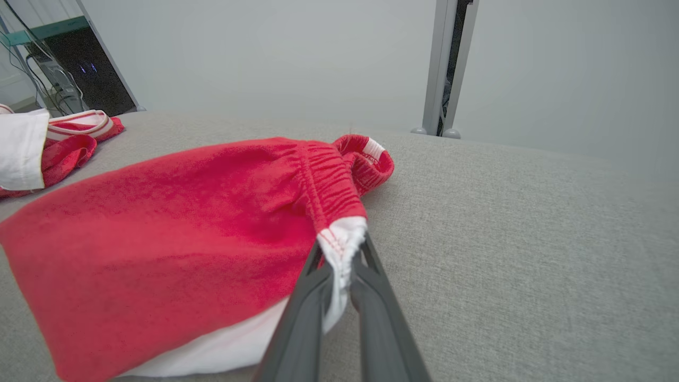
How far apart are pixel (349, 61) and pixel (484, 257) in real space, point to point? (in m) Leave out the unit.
0.498

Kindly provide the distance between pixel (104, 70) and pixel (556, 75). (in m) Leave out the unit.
1.928

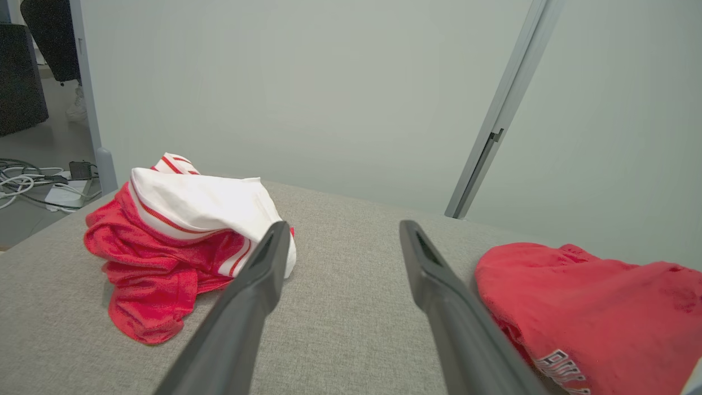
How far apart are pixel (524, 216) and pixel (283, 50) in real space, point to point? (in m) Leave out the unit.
0.762

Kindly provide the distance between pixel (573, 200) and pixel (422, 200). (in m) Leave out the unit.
0.418

